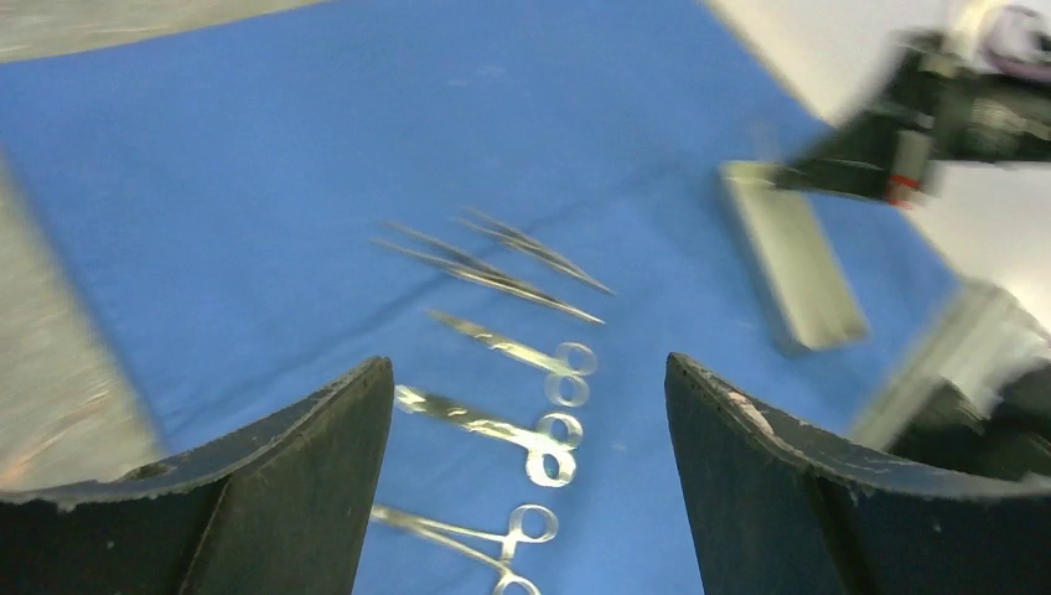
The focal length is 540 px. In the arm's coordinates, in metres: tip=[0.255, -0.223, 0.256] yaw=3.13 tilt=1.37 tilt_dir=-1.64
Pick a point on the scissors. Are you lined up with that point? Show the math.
Scissors: pixel (431, 529)
Where the gripper would land if lowered vertically: (424, 488)
Error right in the image: about 0.007 m
Error up in the image: about -0.026 m
Image right, in the arm's axes = (cos(yaw), sin(yaw)) = (cos(3.13), sin(3.13)) = (-1.000, 0.012)
Image up, in the arm's axes = (-sin(yaw), cos(yaw)) = (-0.012, -1.000)
Move = error right * image right + error up * image up = 0.007 * (-1.000, 0.012) + (-0.026) * (-0.012, -1.000) = (-0.007, 0.026) m
Goal = tip + move = (0.255, -0.223) + (-0.007, 0.026) = (0.248, -0.197) m
Length of the move = sqrt((-0.007)^2 + 0.026^2) = 0.027 m
Lined up (within 0.02 m)? 0.027 >= 0.02, so no
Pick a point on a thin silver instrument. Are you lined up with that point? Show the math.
Thin silver instrument: pixel (418, 402)
Where the gripper would land if lowered vertically: (424, 488)
Error right in the image: about -0.010 m
Error up in the image: about 0.056 m
Image right, in the arm's axes = (cos(yaw), sin(yaw)) = (cos(3.13), sin(3.13)) = (-1.000, 0.012)
Image up, in the arm's axes = (-sin(yaw), cos(yaw)) = (-0.012, -1.000)
Move = error right * image right + error up * image up = -0.010 * (-1.000, 0.012) + 0.056 * (-0.012, -1.000) = (0.009, -0.056) m
Goal = tip + move = (0.255, -0.223) + (0.009, -0.056) = (0.264, -0.279) m
Length of the move = sqrt(0.009^2 + (-0.056)^2) = 0.057 m
Lined up (within 0.02 m)? 0.057 >= 0.02, so no
